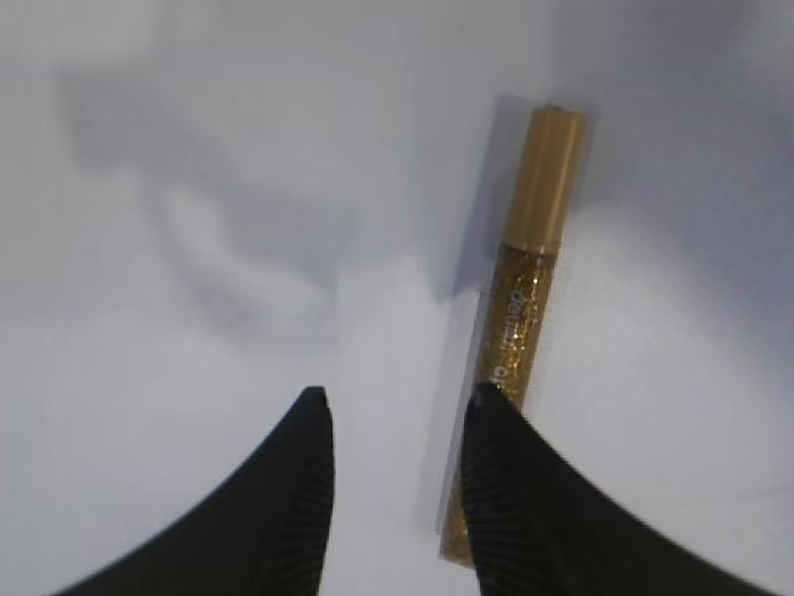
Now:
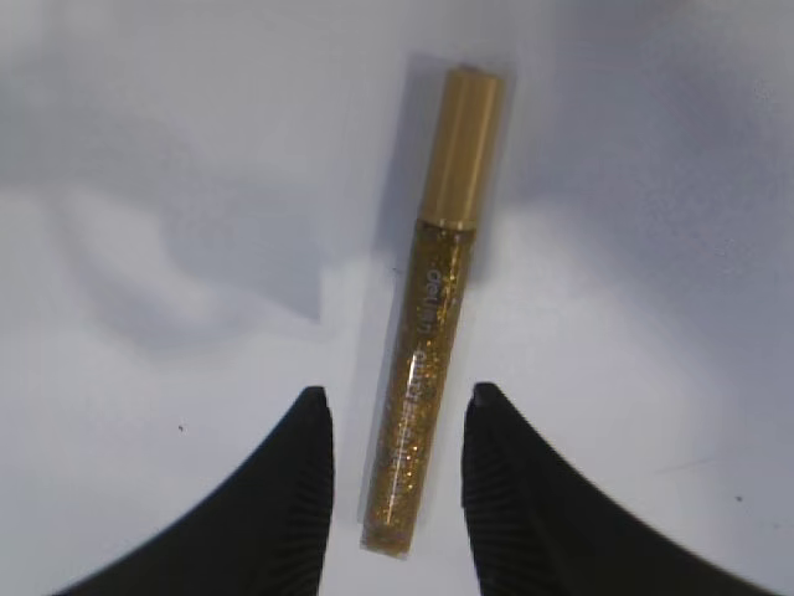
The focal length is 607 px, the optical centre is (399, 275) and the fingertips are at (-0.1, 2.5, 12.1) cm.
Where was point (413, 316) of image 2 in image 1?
[495, 333]
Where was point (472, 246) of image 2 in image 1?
[553, 268]
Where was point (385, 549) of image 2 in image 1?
[461, 559]
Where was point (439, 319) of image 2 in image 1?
[521, 338]
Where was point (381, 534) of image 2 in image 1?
[458, 544]
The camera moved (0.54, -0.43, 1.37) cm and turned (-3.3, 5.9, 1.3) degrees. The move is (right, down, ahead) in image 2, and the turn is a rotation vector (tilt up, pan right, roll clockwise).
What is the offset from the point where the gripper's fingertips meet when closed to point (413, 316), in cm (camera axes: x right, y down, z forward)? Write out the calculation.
Match in image 1: (495, 333)
Lens distortion: small
Corrected for the turn = (495, 333) rotated by (3.3, -5.9, -1.3) degrees = (432, 296)
Shift in y = 296 - 316 = -20 px
Pixels from centre = 296 - 275 = 21 px
Depth = (focal length * move down - pixels from centre * move ahead) / shift = (607 * (-0.43) - 21 * 1.37) / (-20) = (-261.01 - 28.77) / (-20) = -289.78 / (-20) = 14.5 cm
Right of the camera = (x - centre x) * depth / focal length = (413 - 399) * 14.5 / 607 = 0.3 cm
Down from the camera = (y - centre y) * depth / focal length = (316 - 275) * 14.5 / 607 = 1.0 cm
From the fingertips = (right, down, depth) - fingertips = (0.3, 1.0, 14.5) - (-0.1, 2.5, 12.1) = (0.4, -1.5, 2.4) cm
Between the fingers? no
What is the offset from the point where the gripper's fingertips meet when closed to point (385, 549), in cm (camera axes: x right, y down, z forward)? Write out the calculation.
Match in image 1: (461, 559)
Lens distortion: small
Corrected for the turn = (461, 559) rotated by (3.3, -5.9, -1.3) degrees = (403, 515)
Shift in y = 515 - 549 = -34 px
Pixels from centre = 515 - 275 = 240 px
Depth = (focal length * move down - pixels from centre * move ahead) / shift = (607 * (-0.43) - 240 * 1.37) / (-34) = (-261.01 - 328.8) / (-34) = -589.81 / (-34) = 17.3 cm
Right of the camera = (x - centre x) * depth / focal length = (385 - 399) * 17.3 / 607 = -0.4 cm
Down from the camera = (y - centre y) * depth / focal length = (549 - 275) * 17.3 / 607 = 7.8 cm
From the fingertips = (right, down, depth) - fingertips = (-0.4, 7.8, 17.3) - (-0.1, 2.5, 12.1) = (-0.3, 5.3, 5.2) cm
Between the fingers? no
